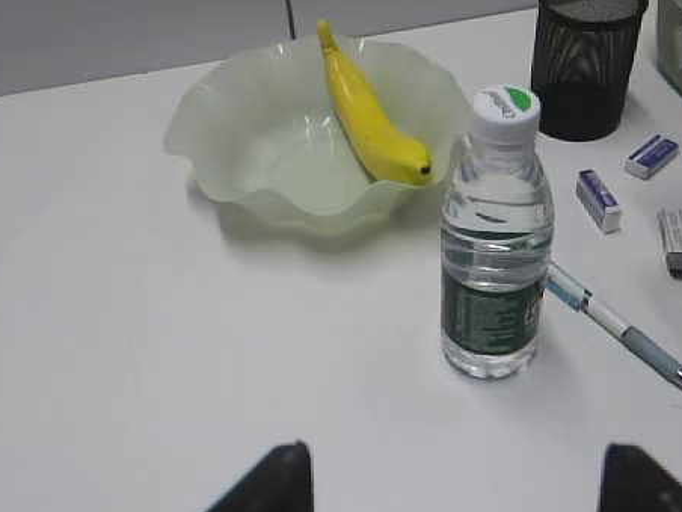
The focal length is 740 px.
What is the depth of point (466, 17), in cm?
73.6
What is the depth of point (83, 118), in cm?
61.7
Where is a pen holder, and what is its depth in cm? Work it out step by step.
Pixel: (589, 53)
Opposite edges: (534, 53), (633, 62)
Apparent size = √((633 - 534)² + (62 - 53)²) = 99 px
Physical size ≈ 7.5 cm
Distance from the camera = focal length · physical size / apparent size = 740 · 7.5 / 99 = 56.1 cm
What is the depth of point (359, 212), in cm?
49.6
